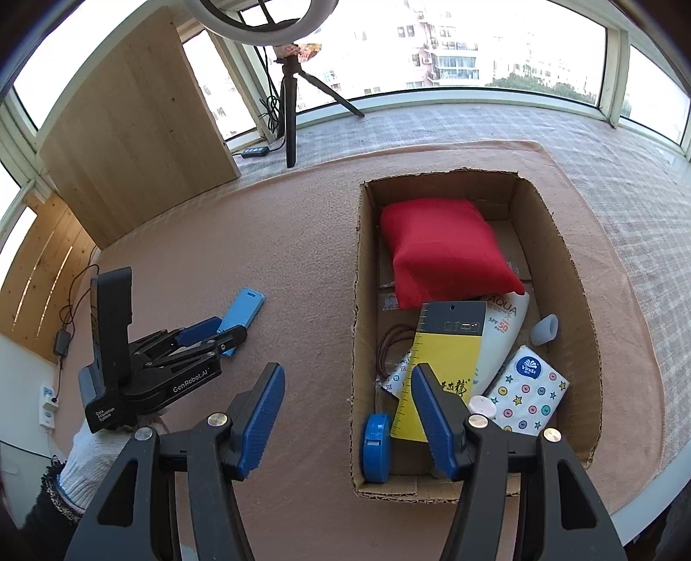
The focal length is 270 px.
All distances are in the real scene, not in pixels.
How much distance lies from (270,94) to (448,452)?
570mm

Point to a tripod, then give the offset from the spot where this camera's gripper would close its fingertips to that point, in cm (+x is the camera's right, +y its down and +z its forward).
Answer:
(292,108), offset (-8.9, -34.5, 21.2)

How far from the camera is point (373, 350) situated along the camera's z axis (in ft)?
0.69

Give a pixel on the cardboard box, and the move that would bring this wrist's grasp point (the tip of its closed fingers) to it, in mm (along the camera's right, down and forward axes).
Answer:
(356,345), offset (5, -7, 41)

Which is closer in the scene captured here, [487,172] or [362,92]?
[487,172]

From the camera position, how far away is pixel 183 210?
444 millimetres

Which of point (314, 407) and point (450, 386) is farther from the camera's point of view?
point (314, 407)

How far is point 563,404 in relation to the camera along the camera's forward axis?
0.483 feet

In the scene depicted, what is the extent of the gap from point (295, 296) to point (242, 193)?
24.5 centimetres

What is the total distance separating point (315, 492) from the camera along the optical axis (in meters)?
0.18

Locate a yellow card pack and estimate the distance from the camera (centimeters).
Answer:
(441, 363), 16.0 centimeters

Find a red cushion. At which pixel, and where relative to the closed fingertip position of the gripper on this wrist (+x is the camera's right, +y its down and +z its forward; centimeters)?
(445,255), offset (7.2, -7.0, 5.7)

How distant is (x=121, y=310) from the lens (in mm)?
133

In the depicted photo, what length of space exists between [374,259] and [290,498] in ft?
0.76

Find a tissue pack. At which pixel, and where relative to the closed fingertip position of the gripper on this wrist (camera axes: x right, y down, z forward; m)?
(529, 395), offset (0.126, 0.030, 0.016)

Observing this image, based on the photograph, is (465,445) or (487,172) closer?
(465,445)

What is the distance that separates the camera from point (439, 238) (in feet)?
0.64

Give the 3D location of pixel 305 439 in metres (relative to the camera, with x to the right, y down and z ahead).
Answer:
(-0.035, 0.120, 0.206)

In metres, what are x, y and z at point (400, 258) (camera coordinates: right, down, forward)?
(0.040, -0.031, 0.194)

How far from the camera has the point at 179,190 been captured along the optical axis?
440 mm

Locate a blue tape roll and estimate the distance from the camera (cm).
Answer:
(376, 447), 14.1 cm

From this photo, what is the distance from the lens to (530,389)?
147mm

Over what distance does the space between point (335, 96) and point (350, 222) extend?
0.948ft
